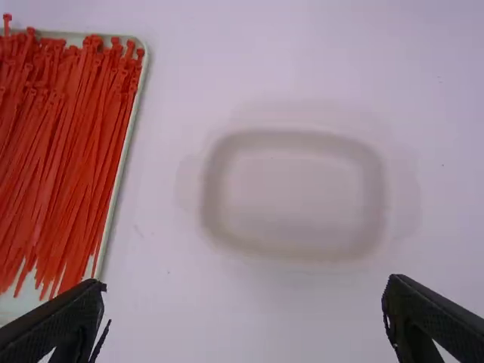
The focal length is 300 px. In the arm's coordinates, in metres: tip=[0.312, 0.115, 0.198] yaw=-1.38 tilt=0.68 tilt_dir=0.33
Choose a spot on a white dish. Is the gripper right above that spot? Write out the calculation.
White dish: pixel (295, 198)
Where the gripper would land: (270, 263)
Gap right in the picture ≈ 0.030 m
Gap up in the picture ≈ 0.070 m
Picture right, in the arm's axes = (cos(yaw), sin(yaw)) = (cos(-1.38), sin(-1.38)) = (0.190, -0.982)
Picture up, in the arm's axes = (-sin(yaw), cos(yaw)) = (0.982, 0.190)
Move = gap right × picture right + gap up × picture up = 0.030 × (0.190, -0.982) + 0.070 × (0.982, 0.190) = (0.074, -0.016) m
New position = tip + move = (0.312, 0.115) + (0.074, -0.016) = (0.386, 0.099) m
Distance to move = √(0.074² + (-0.016)²) = 0.076 m
Lined up (within 0.02 m)? 0.076 ≥ 0.02, so no
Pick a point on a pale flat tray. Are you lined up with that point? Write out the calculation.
Pale flat tray: pixel (30, 295)
Where the gripper would land: (270, 263)
Gap right in the picture ≈ -0.277 m
Gap up in the picture ≈ -0.035 m
Picture right, in the arm's axes = (cos(yaw), sin(yaw)) = (cos(-1.38), sin(-1.38)) = (0.190, -0.982)
Picture up, in the arm's axes = (-sin(yaw), cos(yaw)) = (0.982, 0.190)
Move = gap right × picture right + gap up × picture up = -0.277 × (0.190, -0.982) + (-0.035) × (0.982, 0.190) = (-0.087, 0.265) m
New position = tip + move = (0.312, 0.115) + (-0.087, 0.265) = (0.225, 0.380) m
Distance to move = √((-0.087)² + 0.265²) = 0.279 m
Lined up (within 0.02 m)? 0.279 ≥ 0.02, so no
